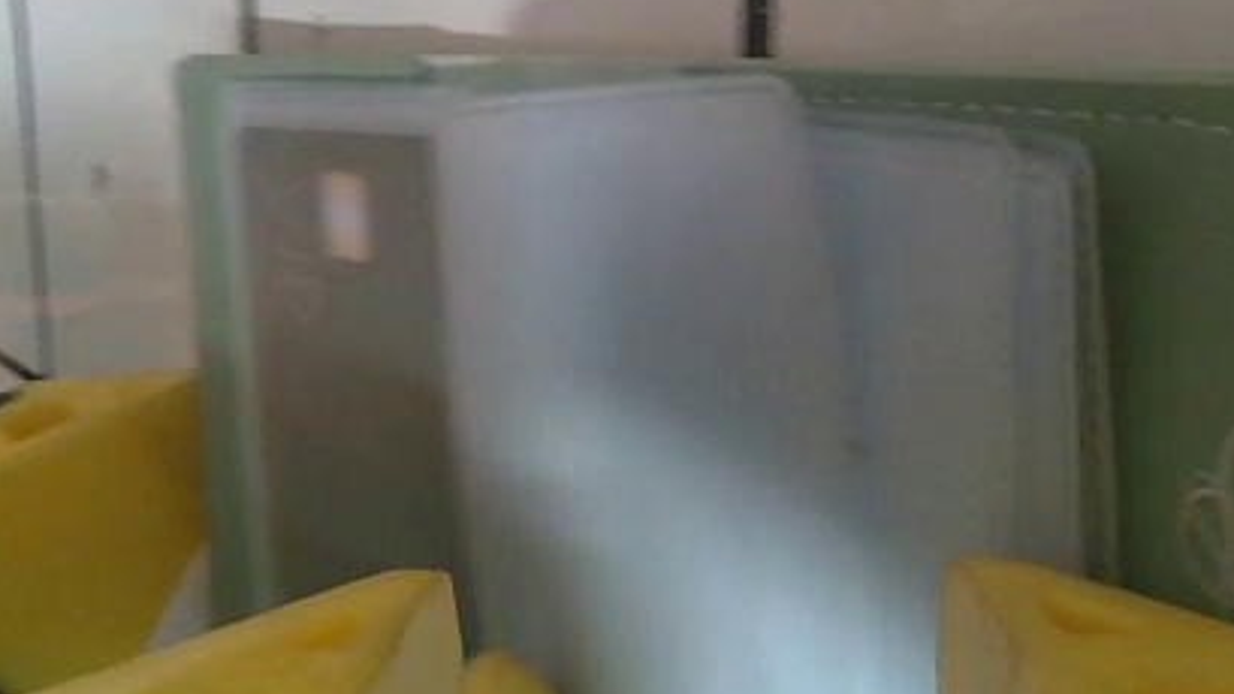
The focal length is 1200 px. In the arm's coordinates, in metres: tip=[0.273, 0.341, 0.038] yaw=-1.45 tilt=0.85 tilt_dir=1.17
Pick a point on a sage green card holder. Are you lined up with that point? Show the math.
Sage green card holder: pixel (1217, 173)
Going straight down, the gripper lands at: (828, 564)
Gap right in the image ~ 0.030 m
Gap up in the image ~ 0.035 m
Image right, in the arm's axes = (cos(yaw), sin(yaw)) = (cos(-1.45), sin(-1.45)) = (0.121, -0.993)
Image up, in the arm's axes = (-sin(yaw), cos(yaw)) = (0.993, 0.121)
Move = gap right * image right + gap up * image up = 0.030 * (0.121, -0.993) + 0.035 * (0.993, 0.121) = (0.038, -0.026) m
Target = tip + move = (0.273, 0.341) + (0.038, -0.026) = (0.311, 0.315) m
Distance to move = sqrt(0.038**2 + (-0.026)**2) = 0.046 m
Lined up (within 0.02 m)? 0.046 >= 0.02, so no
